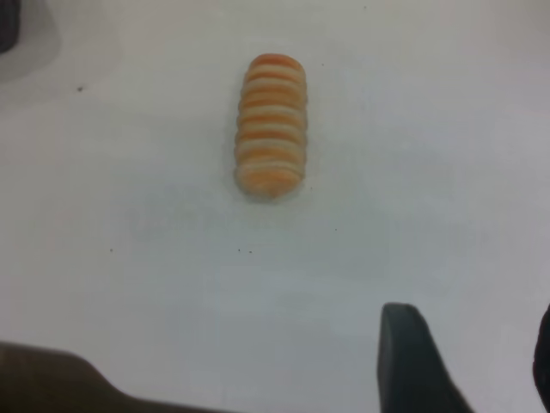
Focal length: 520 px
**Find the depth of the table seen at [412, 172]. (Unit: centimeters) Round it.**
49

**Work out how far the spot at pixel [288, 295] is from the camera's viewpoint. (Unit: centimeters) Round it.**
43

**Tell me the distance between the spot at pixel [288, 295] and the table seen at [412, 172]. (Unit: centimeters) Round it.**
17

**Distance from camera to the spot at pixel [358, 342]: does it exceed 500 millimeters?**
no

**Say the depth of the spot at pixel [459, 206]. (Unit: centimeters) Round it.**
48

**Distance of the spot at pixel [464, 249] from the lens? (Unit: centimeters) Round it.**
46

